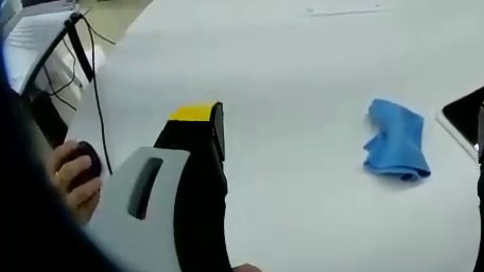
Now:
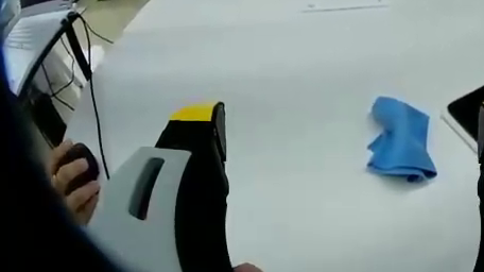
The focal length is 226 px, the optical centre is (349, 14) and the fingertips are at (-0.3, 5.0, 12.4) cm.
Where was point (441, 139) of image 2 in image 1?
[435, 140]
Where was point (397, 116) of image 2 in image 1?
[392, 118]
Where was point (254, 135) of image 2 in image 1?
[253, 135]
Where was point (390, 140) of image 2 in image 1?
[386, 141]
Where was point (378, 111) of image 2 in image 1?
[374, 113]
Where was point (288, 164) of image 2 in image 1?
[286, 163]
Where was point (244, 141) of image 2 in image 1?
[244, 142]
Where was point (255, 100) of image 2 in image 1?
[254, 101]
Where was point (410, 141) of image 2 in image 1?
[405, 142]
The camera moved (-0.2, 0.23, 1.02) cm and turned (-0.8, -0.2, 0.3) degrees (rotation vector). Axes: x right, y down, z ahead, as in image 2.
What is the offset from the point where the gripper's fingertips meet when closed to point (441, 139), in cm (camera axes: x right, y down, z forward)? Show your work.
In image 1: (435, 140)
Lens distortion: too large to triangulate
Depth by eye ≈ 23.8 cm
Right of the camera ≈ 11.7 cm
Down from the camera ≈ 15.9 cm
Offset = (right, down, depth) − fingertips = (11.7, 15.9, 23.8) − (-0.3, 5.0, 12.4) = (12.0, 10.9, 11.4) cm
Is that point where the fingertips would close? no
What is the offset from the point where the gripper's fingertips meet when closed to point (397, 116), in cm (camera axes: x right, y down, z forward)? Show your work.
In image 1: (392, 118)
Lens distortion: too large to triangulate
Depth by eye ≈ 24.9 cm
Right of the camera ≈ 5.8 cm
Down from the camera ≈ 12.3 cm
Offset = (right, down, depth) − fingertips = (5.8, 12.3, 24.9) − (-0.3, 5.0, 12.4) = (6.1, 7.3, 12.5) cm
Is that point where the fingertips would close? no
